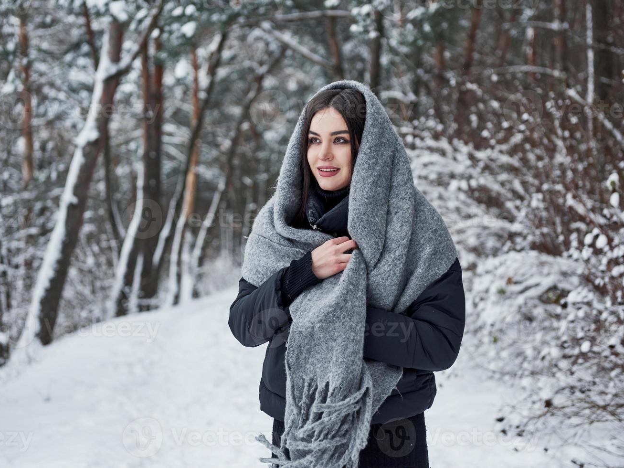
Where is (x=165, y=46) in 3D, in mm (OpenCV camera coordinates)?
(-2215, -2837, 8446)

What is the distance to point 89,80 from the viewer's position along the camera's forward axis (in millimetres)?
11444

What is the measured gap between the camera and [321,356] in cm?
159

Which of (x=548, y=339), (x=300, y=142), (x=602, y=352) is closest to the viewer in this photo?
(x=300, y=142)

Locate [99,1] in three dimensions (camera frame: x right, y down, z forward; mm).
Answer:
(-2403, -2626, 6310)

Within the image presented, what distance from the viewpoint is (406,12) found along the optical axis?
1059cm

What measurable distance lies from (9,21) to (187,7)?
208 centimetres

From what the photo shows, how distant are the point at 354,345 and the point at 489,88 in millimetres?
4723

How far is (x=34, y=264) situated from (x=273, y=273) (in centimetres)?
1127

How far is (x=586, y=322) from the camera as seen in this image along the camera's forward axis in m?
3.56

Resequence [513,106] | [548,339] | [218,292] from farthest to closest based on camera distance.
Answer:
[218,292] > [513,106] > [548,339]

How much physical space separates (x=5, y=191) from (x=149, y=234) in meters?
2.72

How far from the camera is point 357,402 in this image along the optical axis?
5.13 feet

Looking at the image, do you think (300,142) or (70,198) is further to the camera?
(70,198)

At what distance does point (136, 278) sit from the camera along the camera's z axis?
455 inches

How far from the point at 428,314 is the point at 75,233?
20.7 feet

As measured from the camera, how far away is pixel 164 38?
7.70 metres

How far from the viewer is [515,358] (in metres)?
4.35

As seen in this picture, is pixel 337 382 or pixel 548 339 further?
pixel 548 339

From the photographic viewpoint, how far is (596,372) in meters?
3.42

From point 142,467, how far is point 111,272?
1183 cm

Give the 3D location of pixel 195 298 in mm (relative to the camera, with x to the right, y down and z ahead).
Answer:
(-3281, 1815, 15694)

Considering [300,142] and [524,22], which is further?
[524,22]
